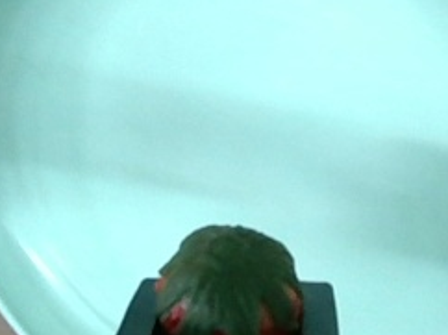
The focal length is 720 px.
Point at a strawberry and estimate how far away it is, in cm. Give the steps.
Pixel: (230, 313)
Edge pixels: (158, 311), (302, 311)
Apparent size = 302 - 158 = 144 px
Real size ≈ 2.8 cm
Depth = focal length · real size / apparent size = 720 · 2.8 / 144 = 14.0 cm
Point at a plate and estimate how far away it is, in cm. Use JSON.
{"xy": [108, 89], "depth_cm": 23.9}
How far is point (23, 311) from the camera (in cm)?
25.8
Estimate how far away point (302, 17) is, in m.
0.21
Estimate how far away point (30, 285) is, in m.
0.26
